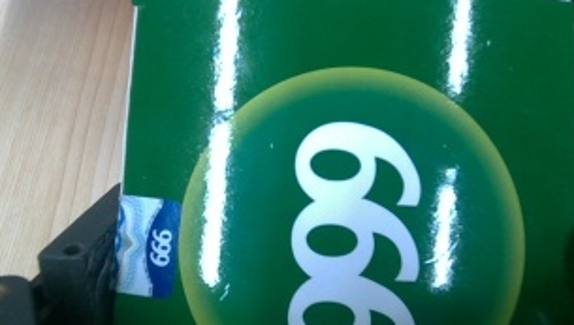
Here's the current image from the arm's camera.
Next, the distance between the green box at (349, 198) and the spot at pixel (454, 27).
About 3.6 cm apart.

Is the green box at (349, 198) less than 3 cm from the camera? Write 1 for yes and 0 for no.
0

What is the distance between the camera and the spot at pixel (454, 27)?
I'd say 7.4 cm.

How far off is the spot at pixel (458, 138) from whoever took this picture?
Approximately 7.3 cm.

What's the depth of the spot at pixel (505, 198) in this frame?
Somewhere near 7.2 cm.

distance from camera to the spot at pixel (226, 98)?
Somewhere near 7.3 cm.

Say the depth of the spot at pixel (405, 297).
Approximately 7.0 cm.

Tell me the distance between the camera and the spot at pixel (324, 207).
Somewhere near 7.1 cm.

